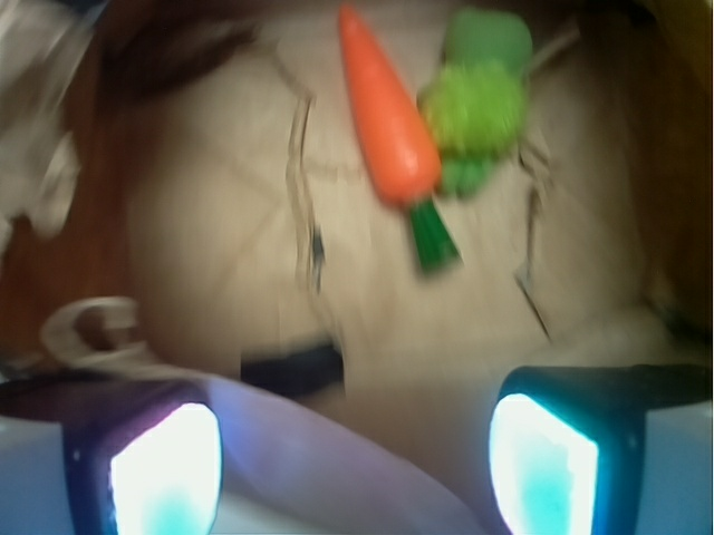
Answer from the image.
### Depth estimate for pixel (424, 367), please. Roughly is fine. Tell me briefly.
About 173 mm.

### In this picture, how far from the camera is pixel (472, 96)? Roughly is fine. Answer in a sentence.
It's about 145 mm away.

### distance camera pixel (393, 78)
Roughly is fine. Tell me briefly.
Looks like 160 mm.

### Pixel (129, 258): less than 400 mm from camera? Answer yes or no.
yes

